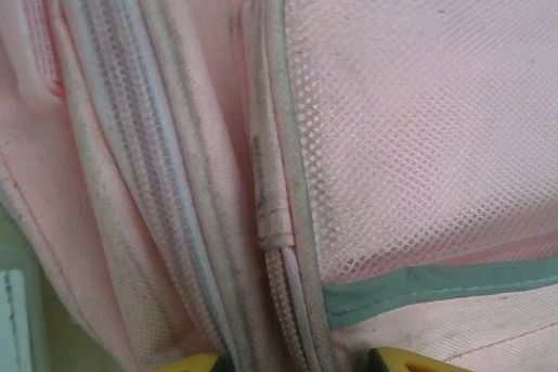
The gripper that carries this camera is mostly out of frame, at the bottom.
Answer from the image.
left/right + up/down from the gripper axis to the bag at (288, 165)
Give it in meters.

left by 0.001, up by 0.043

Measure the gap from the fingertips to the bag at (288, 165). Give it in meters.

0.045

